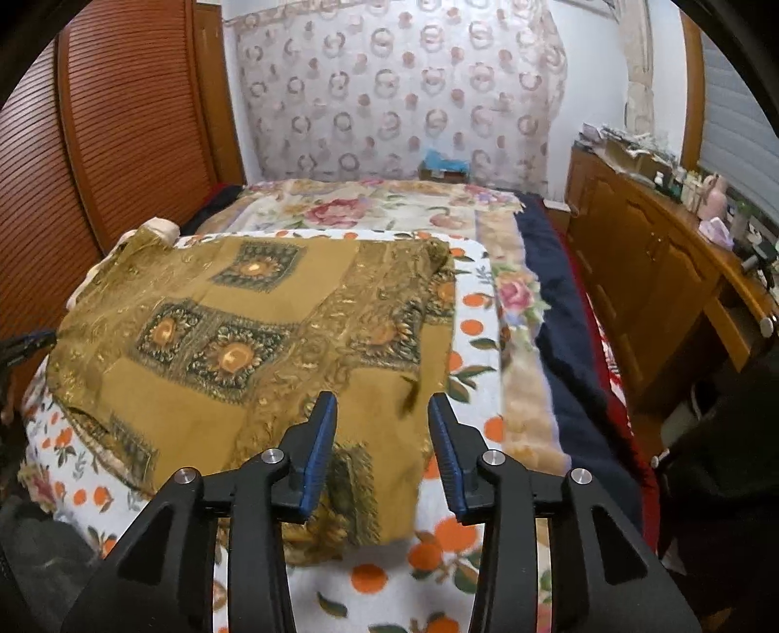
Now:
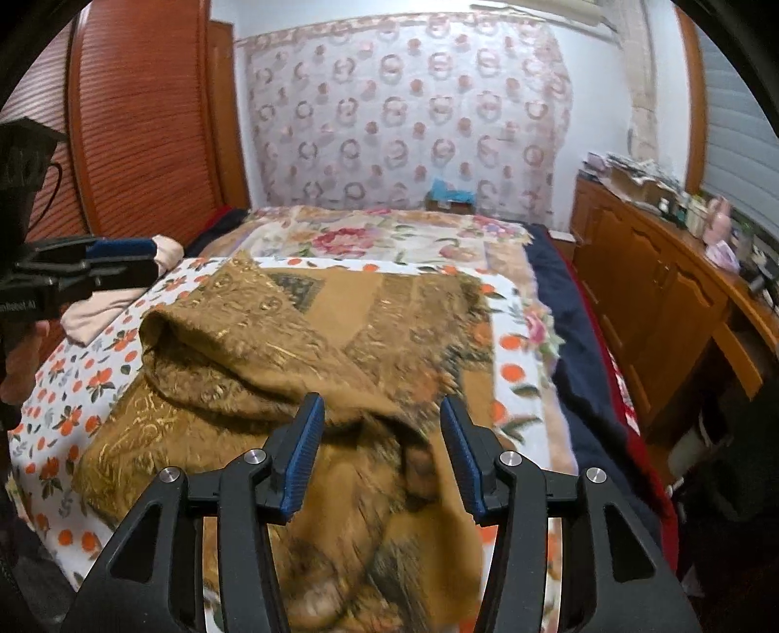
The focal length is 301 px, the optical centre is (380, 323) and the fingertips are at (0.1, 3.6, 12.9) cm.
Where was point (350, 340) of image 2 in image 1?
[324, 298]
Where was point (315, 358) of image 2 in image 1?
[290, 314]
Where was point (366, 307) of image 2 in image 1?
[343, 270]
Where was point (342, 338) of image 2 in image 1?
[317, 297]
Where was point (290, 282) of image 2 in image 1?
[277, 252]
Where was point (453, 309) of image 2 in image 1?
[416, 269]
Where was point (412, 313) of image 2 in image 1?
[382, 274]
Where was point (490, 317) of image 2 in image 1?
[455, 278]
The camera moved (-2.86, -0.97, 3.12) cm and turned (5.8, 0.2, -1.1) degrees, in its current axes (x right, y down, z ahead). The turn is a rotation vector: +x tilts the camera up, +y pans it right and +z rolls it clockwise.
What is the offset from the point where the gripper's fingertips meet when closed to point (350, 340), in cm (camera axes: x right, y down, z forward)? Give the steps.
Same point in image 1: (324, 298)
Lens distortion: small
Without the rotation = (324, 298) rotated by (-5.8, -0.2, 1.1) degrees = (323, 327)
Disparity in x = 323 − 350 = -27 px
Pixels from centre = 323 − 380 = -57 px
Depth = (focal length × move right − pixels from centre × move ahead) / disparity = (301 × (-2.86) − (-57) × 3.12) / (-27) = (-860.86 − (-177.84)) / (-27) = -683.02 / (-27) = 25.3 cm
Right of the camera = (x − centre x) × depth / focal length = (350 − 380) × 25.3 / 301 = -2.5 cm
Down from the camera = (y − centre y) × depth / focal length = (340 − 323) × 25.3 / 301 = 1.4 cm
Offset = (right, down, depth) − fingertips = (-2.5, 1.4, 25.3) − (0.1, 3.6, 12.9) = (-2.6, -2.2, 12.4) cm
If I closed now, would that point be between the fingertips? no
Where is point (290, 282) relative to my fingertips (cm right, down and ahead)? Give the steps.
Same point in image 1: (277, 252)
Lens distortion: too large to triangulate
Depth by eye ≈ 33.8 cm
Right of the camera ≈ -10.6 cm
Down from the camera ≈ -4.7 cm
Offset = (right, down, depth) − fingertips = (-10.6, -4.7, 33.8) − (0.1, 3.6, 12.9) = (-10.7, -8.3, 20.9) cm
If I closed now, would that point be between the fingertips? no
